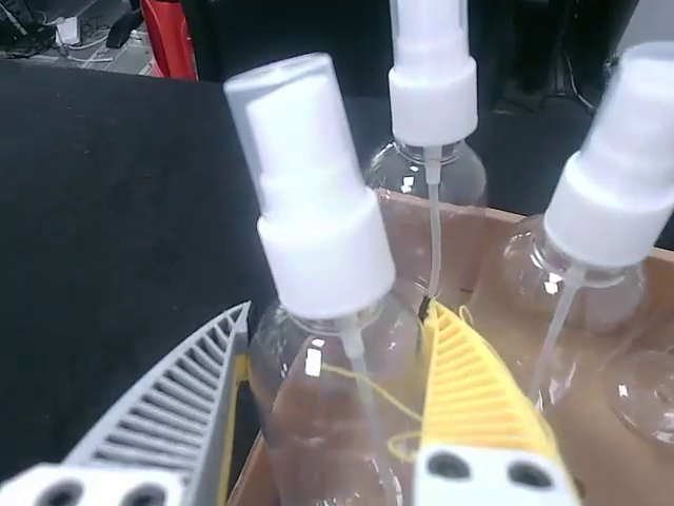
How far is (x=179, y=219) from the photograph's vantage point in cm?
27.4

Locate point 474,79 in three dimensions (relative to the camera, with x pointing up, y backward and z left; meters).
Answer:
(0.044, -0.127, -0.040)

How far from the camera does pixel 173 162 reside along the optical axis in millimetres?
304

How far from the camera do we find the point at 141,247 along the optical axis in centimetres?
26.3

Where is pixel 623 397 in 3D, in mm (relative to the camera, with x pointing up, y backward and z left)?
(-62, -194, -121)

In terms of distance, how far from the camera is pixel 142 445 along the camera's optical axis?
0.081m

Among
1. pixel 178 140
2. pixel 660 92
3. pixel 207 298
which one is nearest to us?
pixel 660 92

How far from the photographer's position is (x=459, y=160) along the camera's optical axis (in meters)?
0.139

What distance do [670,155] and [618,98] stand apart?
0.55 inches

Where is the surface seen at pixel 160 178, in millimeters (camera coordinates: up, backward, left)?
(41, -296, 101)

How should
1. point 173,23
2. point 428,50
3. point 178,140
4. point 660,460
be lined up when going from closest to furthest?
point 428,50 < point 660,460 < point 178,140 < point 173,23

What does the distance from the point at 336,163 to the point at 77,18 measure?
2.007m

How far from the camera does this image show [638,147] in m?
0.087

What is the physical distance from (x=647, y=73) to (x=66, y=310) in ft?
0.822

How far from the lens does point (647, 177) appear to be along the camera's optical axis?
0.089m

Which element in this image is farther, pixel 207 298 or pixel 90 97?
pixel 90 97

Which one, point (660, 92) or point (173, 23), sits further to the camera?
point (173, 23)

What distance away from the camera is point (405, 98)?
0.406 ft

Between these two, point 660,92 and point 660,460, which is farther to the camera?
point 660,460

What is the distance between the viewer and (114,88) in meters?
0.361

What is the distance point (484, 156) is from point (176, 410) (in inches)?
9.86

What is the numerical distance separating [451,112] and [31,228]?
0.833 feet
